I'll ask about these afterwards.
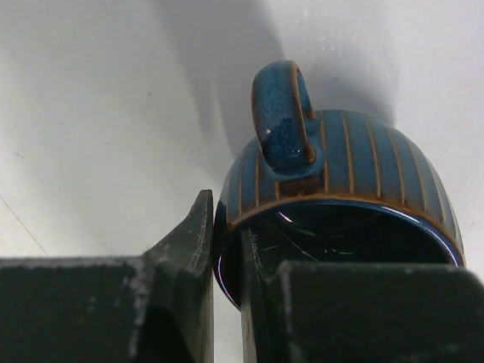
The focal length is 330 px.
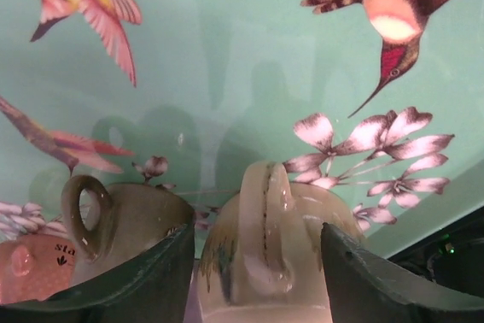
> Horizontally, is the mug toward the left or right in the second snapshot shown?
Left
